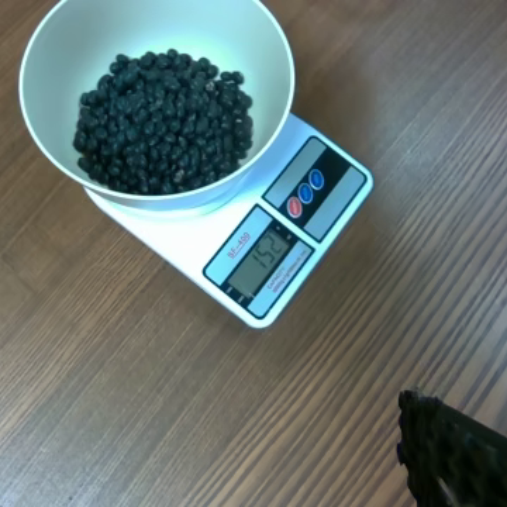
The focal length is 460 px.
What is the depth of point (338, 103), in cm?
38.7
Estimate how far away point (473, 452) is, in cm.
7.4
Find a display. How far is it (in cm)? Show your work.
Pixel: (261, 261)
Edge pixels: (238, 291), (280, 236)
Apparent size = sqrt((280 - 238)**2 + (291 - 236)**2) = 69 px
Real size ~ 5.1 cm
Depth = focal length * real size / apparent size = 460 * 5.1 / 69 = 34.0 cm
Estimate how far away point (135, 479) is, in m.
0.313
